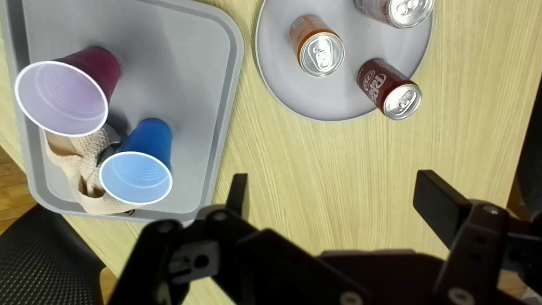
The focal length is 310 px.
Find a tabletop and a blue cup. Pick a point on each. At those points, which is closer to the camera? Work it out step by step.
Tabletop: at (304, 169), depth ≈ 59.6 cm
Blue cup: at (139, 164), depth ≈ 47.8 cm
Comparison: 47.8 < 59.6
Answer: blue cup
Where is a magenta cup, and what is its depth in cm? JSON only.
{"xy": [74, 87], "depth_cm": 42.5}
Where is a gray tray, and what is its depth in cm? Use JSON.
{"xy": [194, 76], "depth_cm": 46.9}
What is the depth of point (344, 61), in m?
0.484
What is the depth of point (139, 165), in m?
0.477
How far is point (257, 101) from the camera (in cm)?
50.8
